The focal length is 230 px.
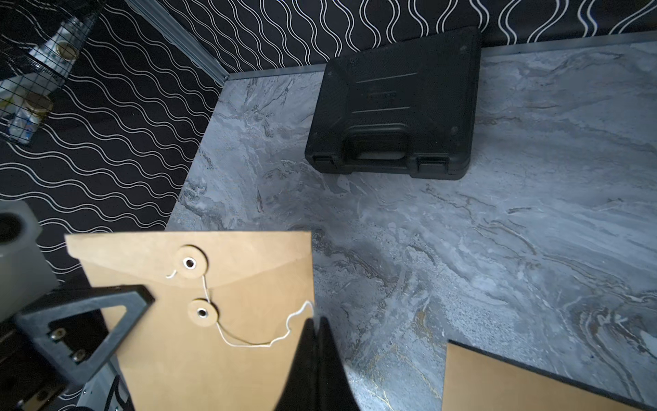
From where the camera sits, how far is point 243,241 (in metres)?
0.151

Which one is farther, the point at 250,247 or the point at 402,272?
the point at 402,272

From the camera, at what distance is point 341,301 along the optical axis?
0.350m

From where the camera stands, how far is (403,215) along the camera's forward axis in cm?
34.3

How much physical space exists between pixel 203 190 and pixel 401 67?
0.511 m

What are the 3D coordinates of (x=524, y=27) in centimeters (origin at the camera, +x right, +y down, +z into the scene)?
(30.3, -23.7, 33.6)

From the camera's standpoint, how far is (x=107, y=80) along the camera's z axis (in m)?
0.525

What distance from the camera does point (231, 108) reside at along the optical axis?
2.081 ft

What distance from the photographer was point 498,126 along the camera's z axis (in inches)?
12.56

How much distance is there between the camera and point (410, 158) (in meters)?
0.299

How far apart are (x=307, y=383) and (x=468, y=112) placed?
323mm

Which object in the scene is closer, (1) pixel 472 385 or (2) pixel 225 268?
(2) pixel 225 268

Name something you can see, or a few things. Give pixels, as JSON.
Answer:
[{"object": "thin white closure string", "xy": [257, 345]}]

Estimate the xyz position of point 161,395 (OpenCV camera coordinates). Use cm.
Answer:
(-13.6, 15.8, 20.0)

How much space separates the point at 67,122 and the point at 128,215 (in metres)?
0.226

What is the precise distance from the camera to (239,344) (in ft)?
0.575

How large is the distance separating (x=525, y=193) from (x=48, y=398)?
1.610 feet

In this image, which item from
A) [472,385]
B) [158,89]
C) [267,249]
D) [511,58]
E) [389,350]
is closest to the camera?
[267,249]
